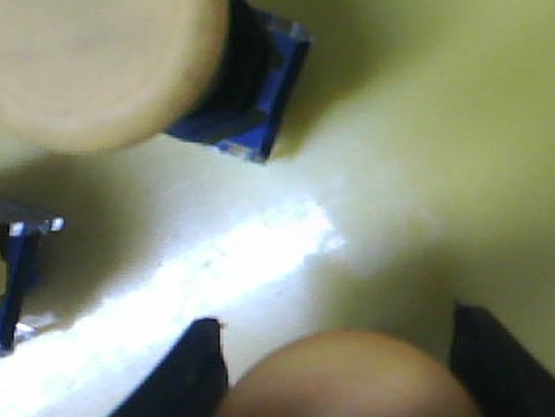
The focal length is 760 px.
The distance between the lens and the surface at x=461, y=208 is 6.7 inches.
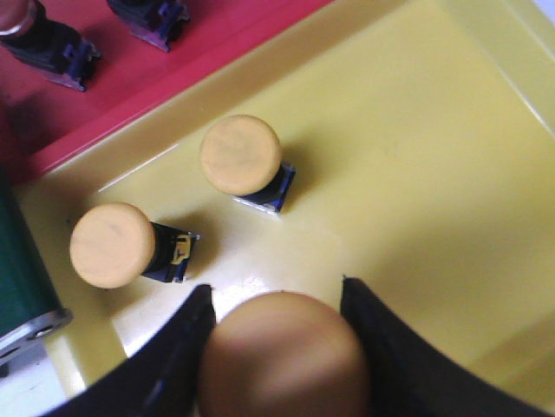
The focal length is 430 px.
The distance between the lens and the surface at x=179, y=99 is 10.2 inches.
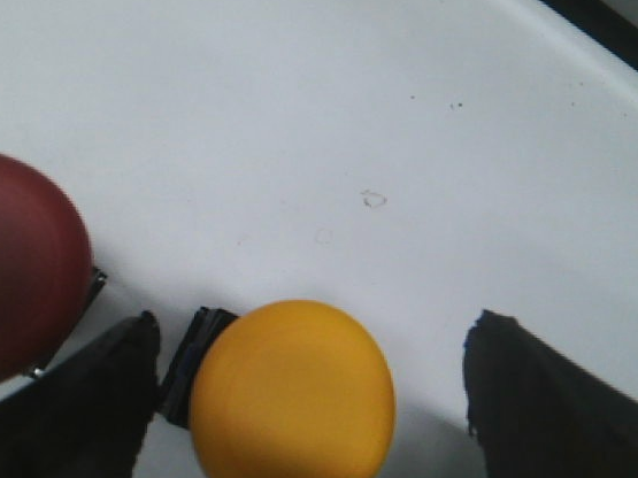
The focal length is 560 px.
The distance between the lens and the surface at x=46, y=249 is 3.6 inches.
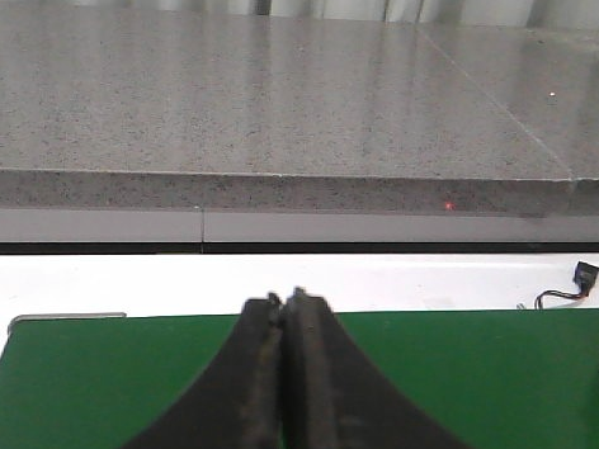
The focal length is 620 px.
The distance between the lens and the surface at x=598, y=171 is 25.7 inches.
